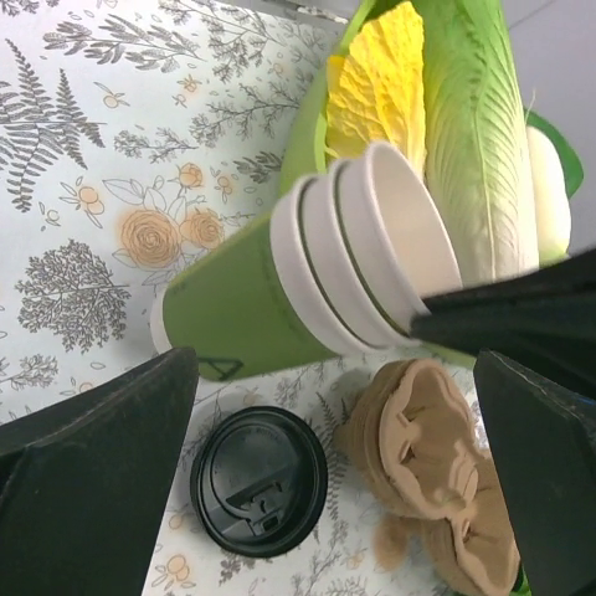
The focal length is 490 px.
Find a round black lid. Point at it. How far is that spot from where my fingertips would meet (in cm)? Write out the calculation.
Where the fingertips would meet: at (335, 361), depth ≈ 14.9 cm
Round black lid: at (260, 468), depth ≈ 32.4 cm
Forward = object depth − fingertip depth = 32.4 − 14.9 = 17.5 cm
Right of the fingertips ≈ -5.2 cm
Down from the fingertips ≈ 9.3 cm
Distance = √(forward² + right² + down²) = √(17.5² + (-5.2)² + 9.3²) = 20.5 cm
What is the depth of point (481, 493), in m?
0.443
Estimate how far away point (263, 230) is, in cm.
20.7
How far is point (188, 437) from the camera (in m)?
0.308
